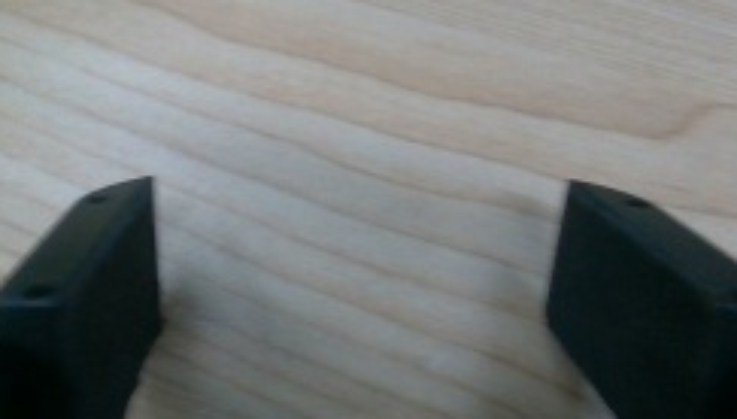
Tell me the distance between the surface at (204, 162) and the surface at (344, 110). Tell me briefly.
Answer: Roughly 28 mm in a straight line.
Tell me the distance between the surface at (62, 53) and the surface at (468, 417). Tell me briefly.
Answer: Roughly 102 mm in a straight line.
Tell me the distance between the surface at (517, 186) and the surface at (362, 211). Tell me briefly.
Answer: Roughly 28 mm in a straight line.
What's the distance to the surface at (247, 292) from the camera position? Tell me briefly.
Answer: Estimated at 107 mm.
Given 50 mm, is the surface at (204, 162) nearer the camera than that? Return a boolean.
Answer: False
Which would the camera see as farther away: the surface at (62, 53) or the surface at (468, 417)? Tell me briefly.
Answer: Probably the surface at (62, 53).
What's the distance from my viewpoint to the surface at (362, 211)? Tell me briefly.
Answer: Roughly 117 mm.
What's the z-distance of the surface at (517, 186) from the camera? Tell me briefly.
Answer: It's 122 mm away.
